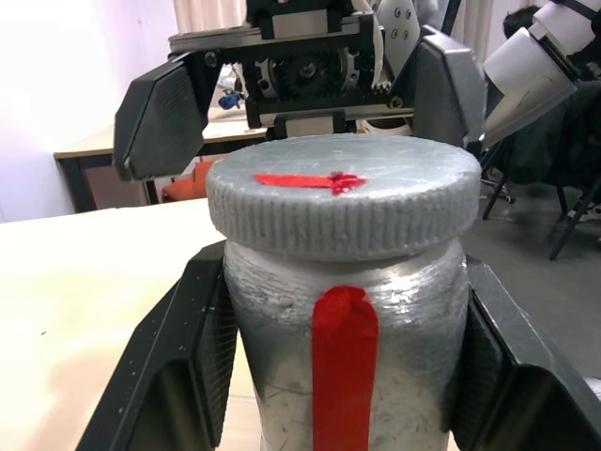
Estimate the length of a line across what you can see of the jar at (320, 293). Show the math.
Physical span ≈ 4.3 cm
Edge pixels: (230, 293), (468, 293)
Apparent span = 468 - 230 = 238 px
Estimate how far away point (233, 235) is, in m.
0.06
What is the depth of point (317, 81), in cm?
14.7
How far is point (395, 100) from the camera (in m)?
0.14
